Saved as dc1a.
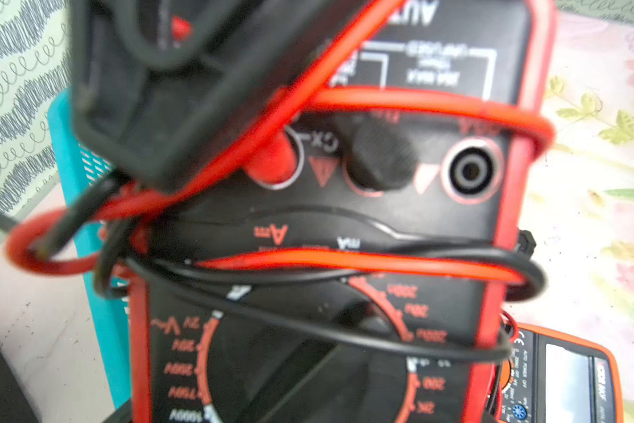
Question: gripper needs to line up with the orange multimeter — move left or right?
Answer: Right.

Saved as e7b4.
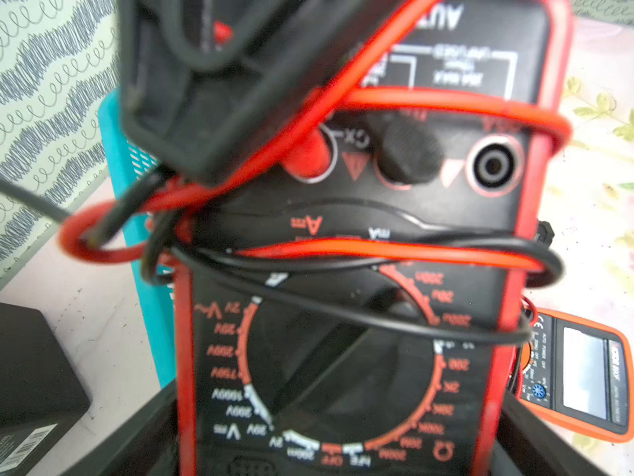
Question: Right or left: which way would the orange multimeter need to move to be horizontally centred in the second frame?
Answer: Left.

